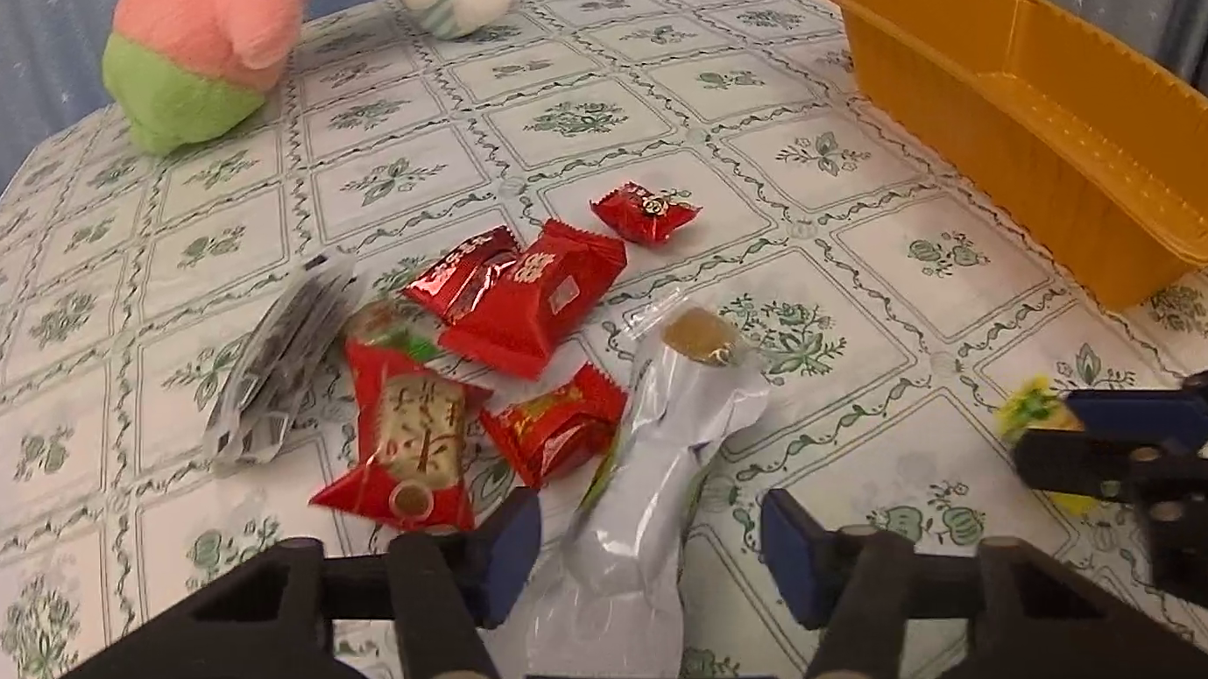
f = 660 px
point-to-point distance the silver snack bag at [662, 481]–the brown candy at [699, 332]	2.6 inches.
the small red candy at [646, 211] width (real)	0.9 inches.
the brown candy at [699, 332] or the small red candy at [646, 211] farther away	The small red candy.
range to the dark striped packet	7.5 inches.
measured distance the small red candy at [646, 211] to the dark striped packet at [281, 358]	5.9 inches.
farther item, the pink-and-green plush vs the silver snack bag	The pink-and-green plush.
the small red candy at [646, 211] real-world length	1.4 inches.
